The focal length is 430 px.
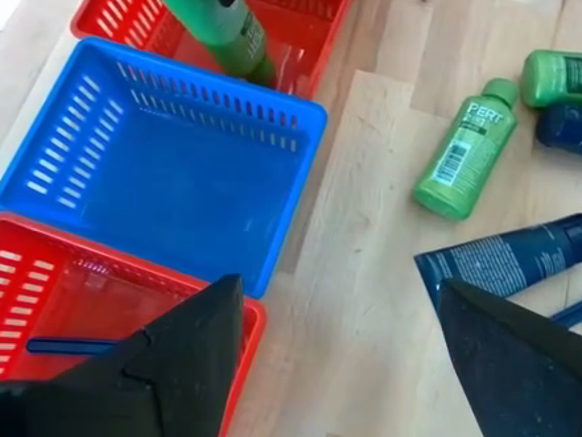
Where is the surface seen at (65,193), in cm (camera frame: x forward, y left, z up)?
(26.6, 13.9, 1.5)

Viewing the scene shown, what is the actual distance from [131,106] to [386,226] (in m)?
0.191

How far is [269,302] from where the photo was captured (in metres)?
0.264

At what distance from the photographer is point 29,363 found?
25.5cm

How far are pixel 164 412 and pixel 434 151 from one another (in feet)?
0.870

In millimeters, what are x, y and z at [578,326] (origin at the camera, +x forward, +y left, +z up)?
(253, -176, -66)

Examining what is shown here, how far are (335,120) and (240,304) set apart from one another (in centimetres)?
21.5

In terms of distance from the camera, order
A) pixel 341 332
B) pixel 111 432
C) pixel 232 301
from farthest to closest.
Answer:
pixel 341 332
pixel 232 301
pixel 111 432

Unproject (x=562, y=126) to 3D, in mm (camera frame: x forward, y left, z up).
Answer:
(265, -173, 59)

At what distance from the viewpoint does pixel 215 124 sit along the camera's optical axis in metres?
0.286

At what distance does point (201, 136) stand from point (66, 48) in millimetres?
131

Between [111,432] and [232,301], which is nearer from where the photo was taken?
[111,432]

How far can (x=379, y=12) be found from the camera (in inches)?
12.63

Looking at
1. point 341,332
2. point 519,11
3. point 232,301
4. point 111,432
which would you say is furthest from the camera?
point 519,11

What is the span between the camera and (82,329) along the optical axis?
0.854 feet

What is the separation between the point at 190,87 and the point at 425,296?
191 mm

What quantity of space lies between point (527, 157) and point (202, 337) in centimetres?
28.0

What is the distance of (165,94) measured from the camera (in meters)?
0.275

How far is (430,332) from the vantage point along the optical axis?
0.840ft

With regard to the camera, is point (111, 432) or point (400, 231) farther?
point (400, 231)

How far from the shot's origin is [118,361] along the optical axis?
6.4 centimetres

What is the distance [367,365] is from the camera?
0.827 feet

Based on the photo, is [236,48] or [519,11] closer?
[236,48]
